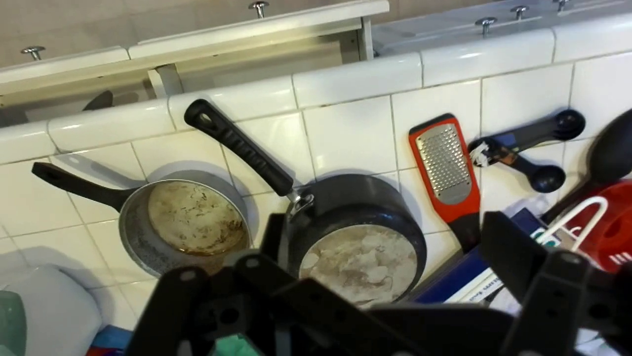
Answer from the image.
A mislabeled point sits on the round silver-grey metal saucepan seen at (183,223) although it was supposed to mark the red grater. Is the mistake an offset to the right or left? left
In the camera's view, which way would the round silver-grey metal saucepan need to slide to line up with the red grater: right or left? right
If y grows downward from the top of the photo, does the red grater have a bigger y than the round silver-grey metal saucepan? no
